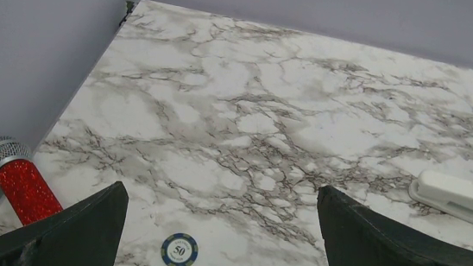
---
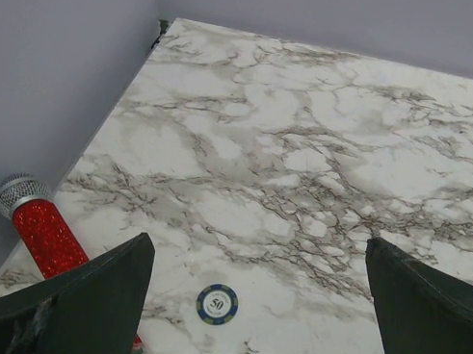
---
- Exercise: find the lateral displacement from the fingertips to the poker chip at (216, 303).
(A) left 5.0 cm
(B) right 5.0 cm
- (A)
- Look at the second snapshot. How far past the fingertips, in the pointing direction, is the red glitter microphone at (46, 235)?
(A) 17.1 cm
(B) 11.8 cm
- (B)
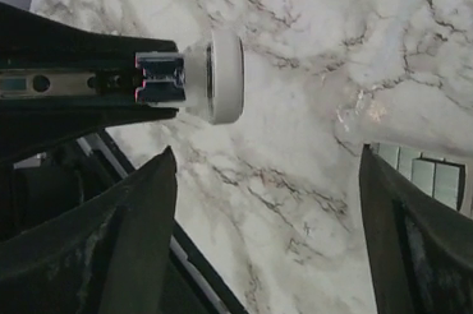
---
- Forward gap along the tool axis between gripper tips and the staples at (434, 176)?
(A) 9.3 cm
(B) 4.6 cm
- (B)
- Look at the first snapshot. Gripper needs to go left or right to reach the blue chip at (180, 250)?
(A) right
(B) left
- (B)
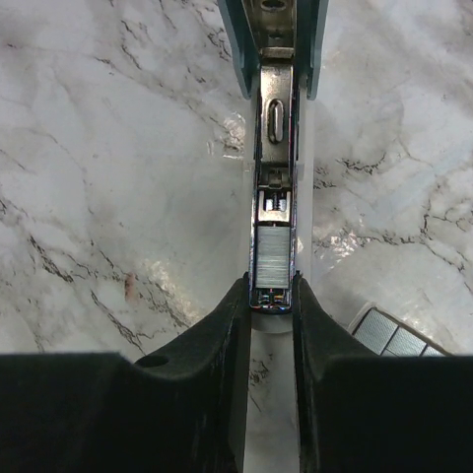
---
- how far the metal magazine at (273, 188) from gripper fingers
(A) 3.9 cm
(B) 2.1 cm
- (A)
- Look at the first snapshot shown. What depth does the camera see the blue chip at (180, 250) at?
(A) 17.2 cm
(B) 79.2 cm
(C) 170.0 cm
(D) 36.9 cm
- (D)
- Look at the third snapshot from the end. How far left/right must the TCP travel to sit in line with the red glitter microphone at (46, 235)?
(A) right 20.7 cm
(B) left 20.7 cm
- (B)
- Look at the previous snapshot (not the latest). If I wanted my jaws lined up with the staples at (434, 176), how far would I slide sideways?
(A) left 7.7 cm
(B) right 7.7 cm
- (B)
